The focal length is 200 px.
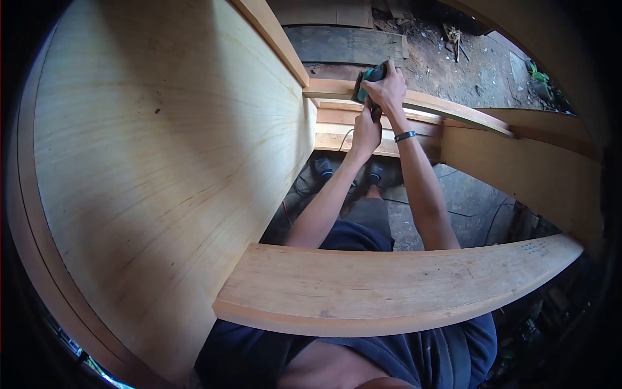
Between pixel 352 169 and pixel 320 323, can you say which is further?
pixel 352 169

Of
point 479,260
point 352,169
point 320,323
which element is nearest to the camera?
point 320,323

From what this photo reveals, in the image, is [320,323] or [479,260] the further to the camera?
[479,260]

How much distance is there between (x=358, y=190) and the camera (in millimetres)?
1348

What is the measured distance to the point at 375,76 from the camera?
15.71 inches

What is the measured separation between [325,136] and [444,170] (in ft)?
3.083

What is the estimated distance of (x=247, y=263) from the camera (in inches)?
7.57

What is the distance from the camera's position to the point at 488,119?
0.493 m

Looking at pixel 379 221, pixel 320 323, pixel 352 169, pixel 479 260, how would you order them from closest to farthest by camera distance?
pixel 320 323 < pixel 479 260 < pixel 352 169 < pixel 379 221

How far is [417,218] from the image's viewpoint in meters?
0.337

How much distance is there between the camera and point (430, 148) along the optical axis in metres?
1.227

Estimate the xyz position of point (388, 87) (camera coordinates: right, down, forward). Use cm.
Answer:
(16.9, -23.0, 37.4)

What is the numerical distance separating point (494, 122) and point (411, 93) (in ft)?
1.275

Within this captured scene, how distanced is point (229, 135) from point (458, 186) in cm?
169.9

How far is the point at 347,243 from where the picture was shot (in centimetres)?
49.3

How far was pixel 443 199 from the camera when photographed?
309 mm

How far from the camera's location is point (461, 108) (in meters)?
0.526

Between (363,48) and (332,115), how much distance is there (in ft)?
1.880

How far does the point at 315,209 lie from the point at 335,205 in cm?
4.1

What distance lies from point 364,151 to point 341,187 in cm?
9.3

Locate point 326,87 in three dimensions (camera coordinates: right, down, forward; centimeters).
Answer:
(4.2, -30.9, 53.5)

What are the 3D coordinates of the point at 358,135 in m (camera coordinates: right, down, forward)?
(0.103, -0.124, 0.422)
